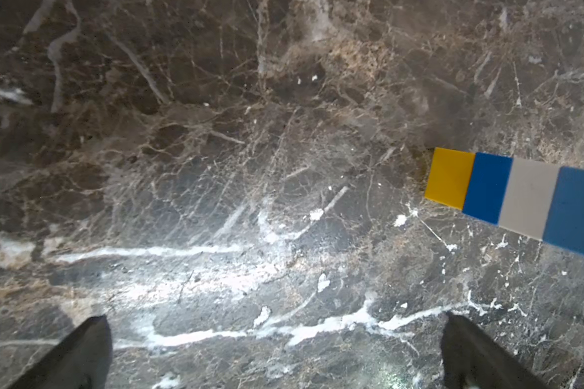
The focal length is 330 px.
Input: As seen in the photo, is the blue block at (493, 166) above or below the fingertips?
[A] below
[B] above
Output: [B] above
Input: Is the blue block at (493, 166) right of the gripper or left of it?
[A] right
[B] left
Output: [A] right
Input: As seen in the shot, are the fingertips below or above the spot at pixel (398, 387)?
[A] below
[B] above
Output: [B] above
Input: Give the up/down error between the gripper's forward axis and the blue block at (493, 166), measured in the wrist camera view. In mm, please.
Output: up 4 millimetres
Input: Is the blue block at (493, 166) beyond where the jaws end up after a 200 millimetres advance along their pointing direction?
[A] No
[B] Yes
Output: [A] No
